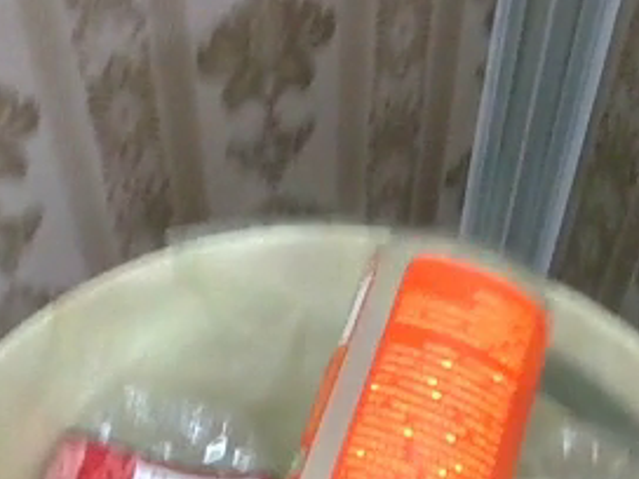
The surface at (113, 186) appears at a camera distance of 429 millimeters.
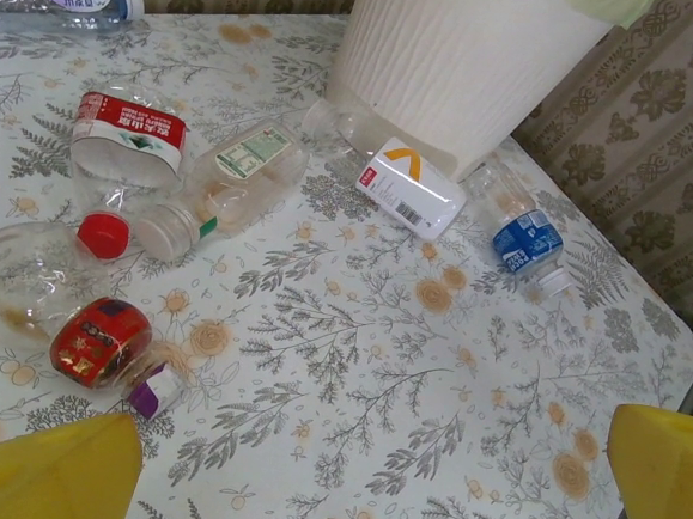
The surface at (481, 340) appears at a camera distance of 456 millimeters.
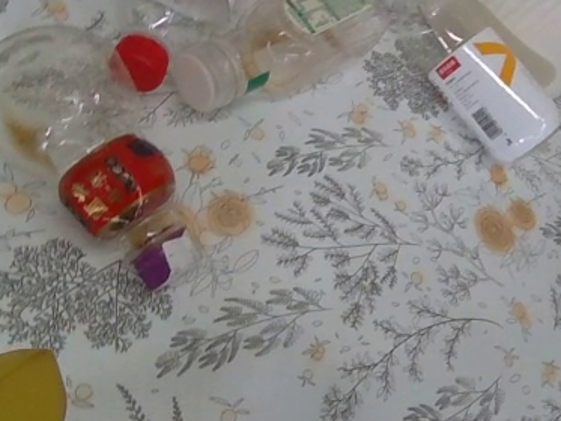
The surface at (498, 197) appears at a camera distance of 475 millimeters.
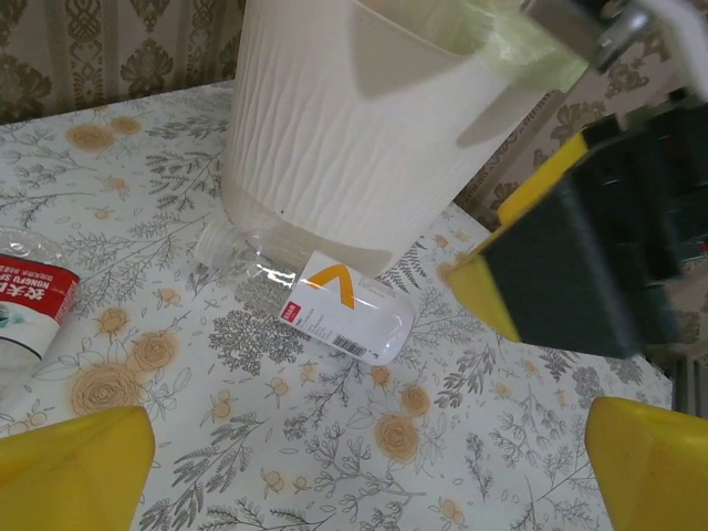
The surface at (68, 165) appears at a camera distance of 391 millimeters.
